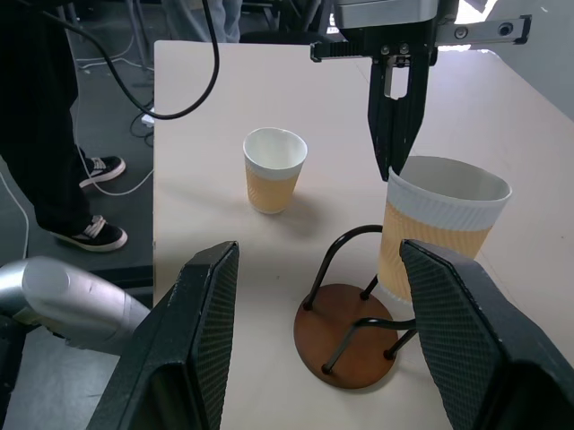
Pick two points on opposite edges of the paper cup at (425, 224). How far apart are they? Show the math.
Physical span ≈ 6.4 cm
Opposite edges: (386, 202), (476, 253)
Apparent span = √((476 - 386)² + (253 - 202)²) = 103 px
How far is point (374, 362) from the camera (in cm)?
34.0
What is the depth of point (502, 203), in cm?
20.4
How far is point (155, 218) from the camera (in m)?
0.425
